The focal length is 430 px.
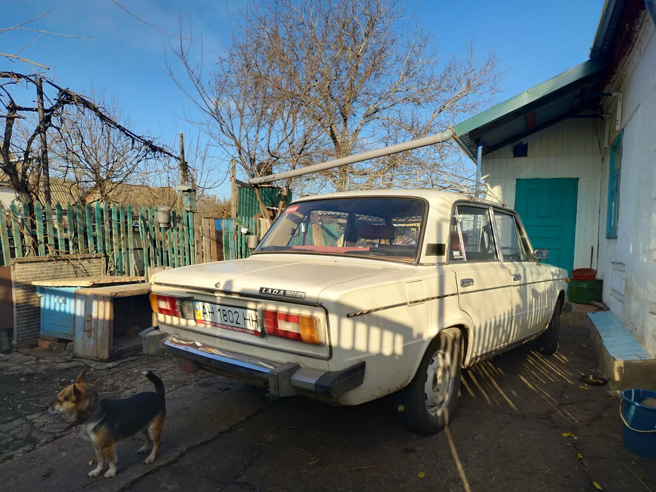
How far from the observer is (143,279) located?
6.17m

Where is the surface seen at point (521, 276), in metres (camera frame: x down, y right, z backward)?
(0.29, 1.87, -4.14)

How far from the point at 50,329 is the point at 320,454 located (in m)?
4.14

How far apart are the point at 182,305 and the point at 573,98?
294 inches

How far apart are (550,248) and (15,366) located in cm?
890

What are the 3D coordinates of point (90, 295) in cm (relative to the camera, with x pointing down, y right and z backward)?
(57, -273, -491)

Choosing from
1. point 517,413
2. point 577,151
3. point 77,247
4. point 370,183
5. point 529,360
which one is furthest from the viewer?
point 577,151

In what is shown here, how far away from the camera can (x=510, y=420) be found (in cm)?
344

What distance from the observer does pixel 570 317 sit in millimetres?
7102

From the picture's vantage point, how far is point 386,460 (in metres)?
2.80

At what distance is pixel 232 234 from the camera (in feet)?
32.0

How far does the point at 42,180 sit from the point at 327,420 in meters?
8.34

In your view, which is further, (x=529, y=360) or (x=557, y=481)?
(x=529, y=360)

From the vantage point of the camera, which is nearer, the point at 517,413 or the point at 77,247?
the point at 517,413

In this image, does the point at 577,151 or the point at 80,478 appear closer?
the point at 80,478

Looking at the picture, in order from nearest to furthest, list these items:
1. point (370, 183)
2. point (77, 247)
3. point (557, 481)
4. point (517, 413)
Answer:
point (557, 481) → point (517, 413) → point (370, 183) → point (77, 247)

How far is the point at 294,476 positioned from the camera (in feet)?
8.63

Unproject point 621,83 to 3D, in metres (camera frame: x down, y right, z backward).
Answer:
(-2.40, 4.33, -6.32)

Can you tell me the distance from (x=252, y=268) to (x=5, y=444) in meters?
2.14

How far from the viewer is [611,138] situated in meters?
7.31

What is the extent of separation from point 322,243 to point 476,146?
5.90 metres

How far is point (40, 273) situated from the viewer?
5590 mm

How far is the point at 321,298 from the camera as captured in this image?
231cm
